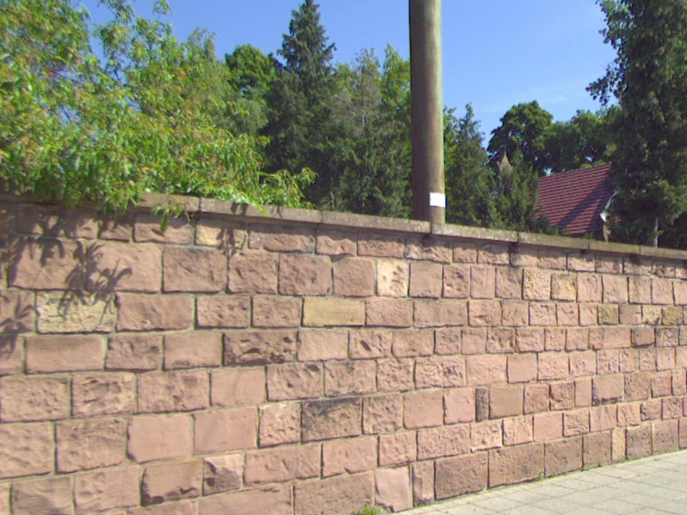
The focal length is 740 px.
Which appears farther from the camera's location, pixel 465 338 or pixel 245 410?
pixel 465 338

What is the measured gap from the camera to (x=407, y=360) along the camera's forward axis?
5.13 m

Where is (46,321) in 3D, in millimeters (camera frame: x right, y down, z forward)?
(-1461, 314, 3897)

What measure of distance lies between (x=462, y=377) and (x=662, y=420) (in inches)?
106

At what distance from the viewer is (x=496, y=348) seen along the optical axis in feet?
18.5

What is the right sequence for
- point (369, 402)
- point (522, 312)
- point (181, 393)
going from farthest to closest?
1. point (522, 312)
2. point (369, 402)
3. point (181, 393)

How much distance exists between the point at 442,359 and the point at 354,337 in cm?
81

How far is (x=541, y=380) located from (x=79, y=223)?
12.0 feet

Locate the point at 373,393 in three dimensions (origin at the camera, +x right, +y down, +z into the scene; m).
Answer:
(0.20, 0.88, 4.94)

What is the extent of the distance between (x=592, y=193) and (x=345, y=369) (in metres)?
46.7

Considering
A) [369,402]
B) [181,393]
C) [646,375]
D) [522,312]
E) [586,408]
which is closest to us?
[181,393]

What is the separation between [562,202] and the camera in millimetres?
49937

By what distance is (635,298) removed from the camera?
6.66 meters

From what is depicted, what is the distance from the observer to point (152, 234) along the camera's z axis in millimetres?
4231

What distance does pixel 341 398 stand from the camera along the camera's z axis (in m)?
4.81

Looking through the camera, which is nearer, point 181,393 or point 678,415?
point 181,393

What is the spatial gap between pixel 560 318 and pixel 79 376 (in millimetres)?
3802

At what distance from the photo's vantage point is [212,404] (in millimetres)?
4346

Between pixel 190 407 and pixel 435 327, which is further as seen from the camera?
pixel 435 327

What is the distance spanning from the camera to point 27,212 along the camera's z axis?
3917 mm

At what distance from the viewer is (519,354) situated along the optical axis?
18.9 ft

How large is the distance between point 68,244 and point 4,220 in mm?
302

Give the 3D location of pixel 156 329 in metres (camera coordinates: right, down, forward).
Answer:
(-1.00, 0.39, 4.20)
